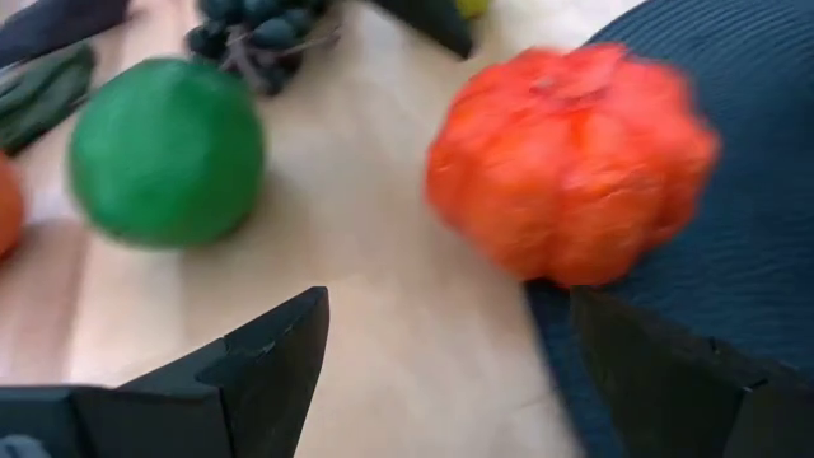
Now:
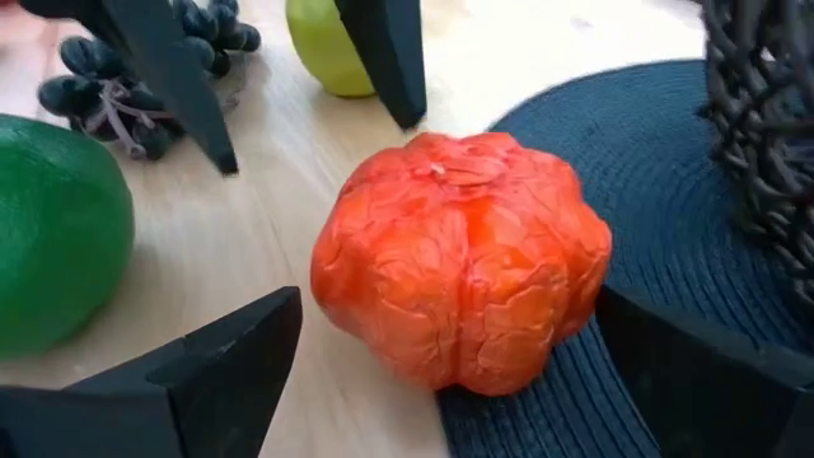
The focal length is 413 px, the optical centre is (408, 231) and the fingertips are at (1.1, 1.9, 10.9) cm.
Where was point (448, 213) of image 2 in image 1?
[550, 123]
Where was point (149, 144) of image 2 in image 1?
[273, 80]
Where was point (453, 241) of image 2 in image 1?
[553, 148]
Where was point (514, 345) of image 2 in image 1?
[602, 241]
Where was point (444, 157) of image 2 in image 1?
[549, 71]
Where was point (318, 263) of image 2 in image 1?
[433, 166]
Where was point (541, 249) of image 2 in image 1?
[635, 156]
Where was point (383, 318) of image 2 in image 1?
[486, 214]
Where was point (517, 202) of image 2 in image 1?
[617, 113]
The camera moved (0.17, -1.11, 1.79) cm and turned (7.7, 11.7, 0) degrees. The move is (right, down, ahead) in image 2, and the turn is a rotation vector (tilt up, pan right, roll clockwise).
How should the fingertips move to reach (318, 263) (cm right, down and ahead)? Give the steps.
Match in image 1: (433, 166)
Lens distortion: small
Corrected for the turn = (433, 166) rotated by (-7.7, -11.7, 0) degrees = (348, 222)
Shift in y = 222 - 263 = -41 px
Pixels from centre = 222 - 231 = -9 px
Depth = (focal length * move down - pixels from centre * move ahead) / shift = (413 * (-1.11) - (-9) * 1.79) / (-41) = (-458.43 - (-16.11)) / (-41) = -442.32 / (-41) = 10.8 cm
Right of the camera = (x - centre x) * depth / focal length = (318 - 408) * 10.8 / 413 = -2.4 cm
Down from the camera = (y - centre y) * depth / focal length = (263 - 231) * 10.8 / 413 = 0.8 cm
From the fingertips = (right, down, depth) - fingertips = (-2.4, 0.8, 10.8) - (1.1, 1.9, 10.9) = (-3.5, -1.1, -0.1) cm
Is that point where the fingertips would close? maybe
